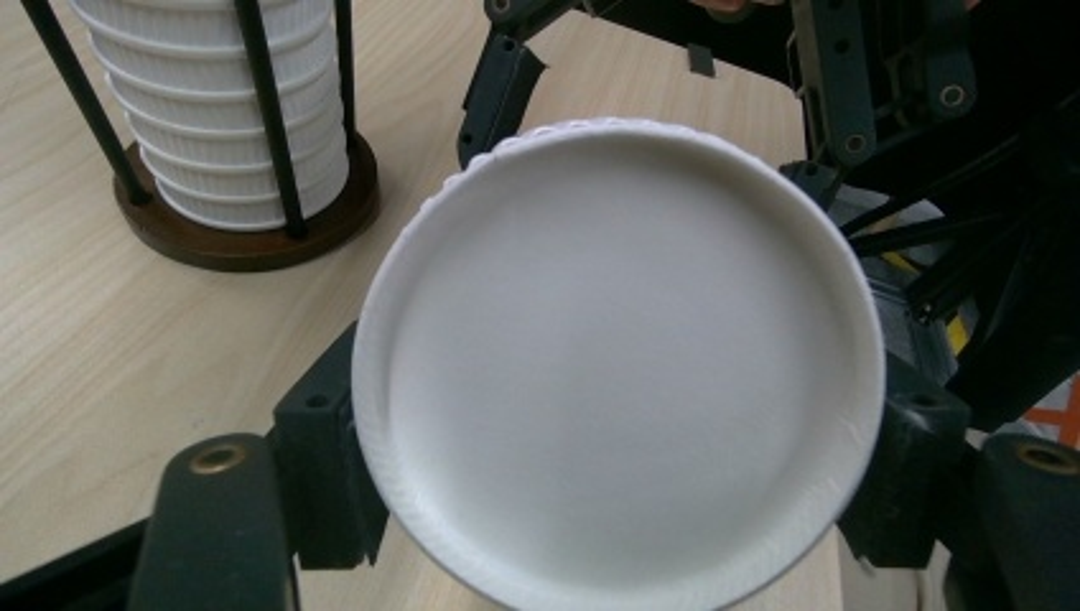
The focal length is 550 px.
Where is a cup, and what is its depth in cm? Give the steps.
Position in the image: (617, 362)
Opposite edges: (352, 364), (885, 364)
Size in pixels = 885 − 352 = 533 px
Real size ≈ 6.6 cm
Distance = focal length × real size / size in pixels = 550 × 6.6 / 533 = 6.8 cm
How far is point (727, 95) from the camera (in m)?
0.418
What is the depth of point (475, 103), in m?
0.152
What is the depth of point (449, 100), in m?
0.336
